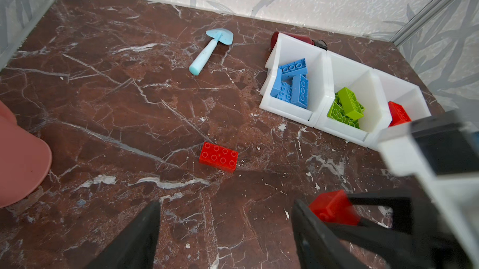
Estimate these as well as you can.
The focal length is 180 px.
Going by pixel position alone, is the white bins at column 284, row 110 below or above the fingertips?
Above.

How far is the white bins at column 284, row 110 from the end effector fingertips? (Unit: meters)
0.302 meters.

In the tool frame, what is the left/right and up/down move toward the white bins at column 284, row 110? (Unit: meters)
0.127 meters to the right, 0.076 meters down.

